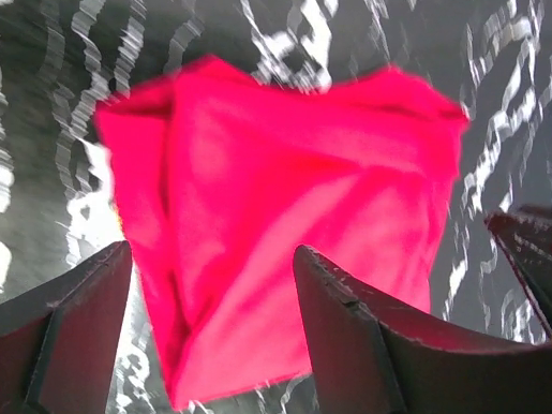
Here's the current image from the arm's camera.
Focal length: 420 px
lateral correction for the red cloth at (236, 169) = Right.
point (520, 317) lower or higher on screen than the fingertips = Lower.
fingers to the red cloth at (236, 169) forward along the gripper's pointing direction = 9 centimeters.
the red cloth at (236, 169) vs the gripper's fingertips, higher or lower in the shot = Higher.
